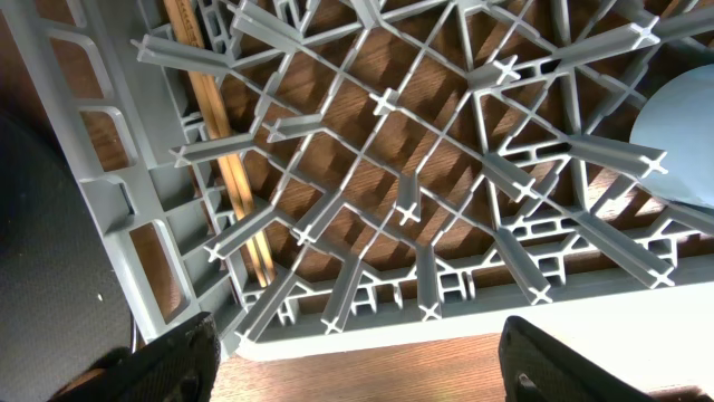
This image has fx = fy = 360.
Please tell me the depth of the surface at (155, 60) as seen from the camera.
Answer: Roughly 18.3 centimetres.
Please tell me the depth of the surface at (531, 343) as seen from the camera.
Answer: Roughly 7.8 centimetres.
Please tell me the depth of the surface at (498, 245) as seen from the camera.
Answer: Roughly 23.7 centimetres.
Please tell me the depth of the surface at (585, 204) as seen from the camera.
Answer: Roughly 23.2 centimetres.
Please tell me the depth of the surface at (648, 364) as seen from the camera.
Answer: Roughly 26.6 centimetres.
